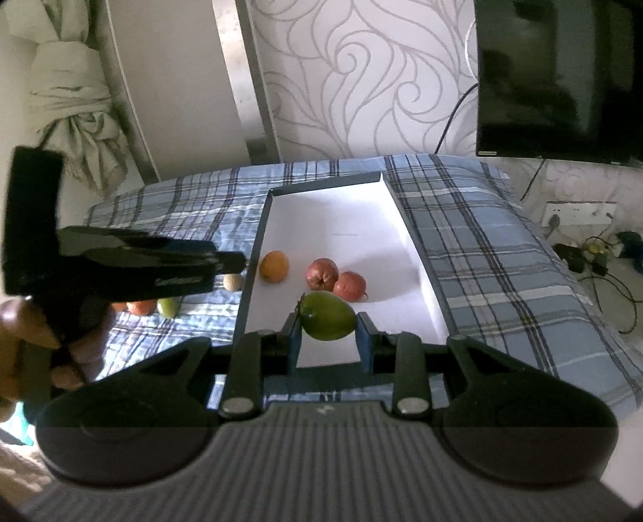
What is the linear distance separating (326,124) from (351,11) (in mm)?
273

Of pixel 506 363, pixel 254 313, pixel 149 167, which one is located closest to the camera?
pixel 506 363

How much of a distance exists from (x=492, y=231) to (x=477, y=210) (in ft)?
0.16

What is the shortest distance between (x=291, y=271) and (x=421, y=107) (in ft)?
1.62

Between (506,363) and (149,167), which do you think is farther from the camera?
(149,167)

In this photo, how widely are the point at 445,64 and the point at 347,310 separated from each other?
62.2 cm

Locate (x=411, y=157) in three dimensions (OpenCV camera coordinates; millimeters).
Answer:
(159, -167, 524)

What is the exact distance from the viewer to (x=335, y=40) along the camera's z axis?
51.8cm

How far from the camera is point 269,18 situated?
1.605 ft

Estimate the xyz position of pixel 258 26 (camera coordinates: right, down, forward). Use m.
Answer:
(-0.146, -0.474, 0.503)

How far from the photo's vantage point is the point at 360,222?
1.312ft

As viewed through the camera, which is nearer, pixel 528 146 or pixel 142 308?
pixel 142 308

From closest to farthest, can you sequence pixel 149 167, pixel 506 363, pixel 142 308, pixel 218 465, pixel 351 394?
pixel 218 465
pixel 506 363
pixel 351 394
pixel 142 308
pixel 149 167

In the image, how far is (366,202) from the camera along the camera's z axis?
1.420 feet

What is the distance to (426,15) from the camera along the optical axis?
1.500 feet

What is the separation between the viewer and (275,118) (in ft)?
2.12

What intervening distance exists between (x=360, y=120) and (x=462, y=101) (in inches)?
9.63

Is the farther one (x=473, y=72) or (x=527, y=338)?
(x=473, y=72)

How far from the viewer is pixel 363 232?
382 millimetres

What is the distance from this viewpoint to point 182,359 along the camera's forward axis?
7.4 centimetres

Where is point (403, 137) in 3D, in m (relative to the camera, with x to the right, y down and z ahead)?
(0.180, -0.255, 0.646)

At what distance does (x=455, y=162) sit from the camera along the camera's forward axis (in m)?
0.50

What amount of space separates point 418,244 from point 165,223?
0.44 meters
